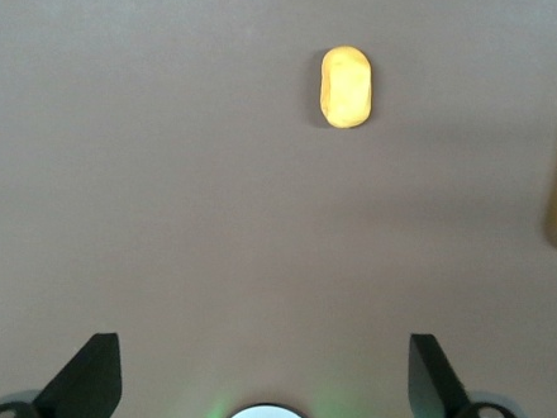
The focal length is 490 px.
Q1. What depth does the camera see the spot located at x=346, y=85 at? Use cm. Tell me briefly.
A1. 54.0 cm, roughly.

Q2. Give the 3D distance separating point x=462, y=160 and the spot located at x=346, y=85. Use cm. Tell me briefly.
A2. Close to 18.3 cm.

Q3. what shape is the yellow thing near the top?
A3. rounded oblong

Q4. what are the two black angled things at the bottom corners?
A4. gripper fingers

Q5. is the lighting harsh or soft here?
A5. soft, fairly dim

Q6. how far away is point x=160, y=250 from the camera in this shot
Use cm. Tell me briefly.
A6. Close to 67.0 cm.

